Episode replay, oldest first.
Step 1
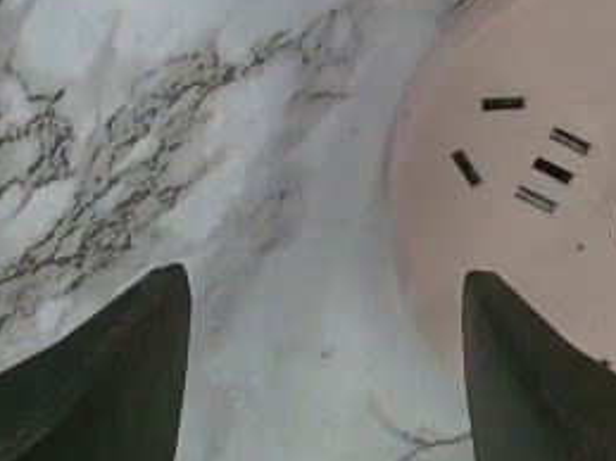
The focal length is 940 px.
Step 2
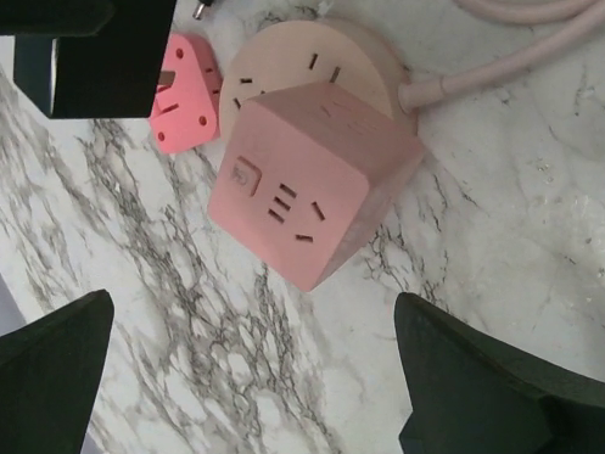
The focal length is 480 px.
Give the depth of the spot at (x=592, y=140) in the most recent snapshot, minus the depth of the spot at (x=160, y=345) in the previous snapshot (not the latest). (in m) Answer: 0.073 m
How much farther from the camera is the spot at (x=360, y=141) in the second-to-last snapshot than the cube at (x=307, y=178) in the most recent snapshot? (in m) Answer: 0.026 m
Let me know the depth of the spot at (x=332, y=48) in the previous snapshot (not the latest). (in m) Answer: 0.194 m
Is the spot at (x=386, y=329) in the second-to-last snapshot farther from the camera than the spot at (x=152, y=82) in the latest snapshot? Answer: yes
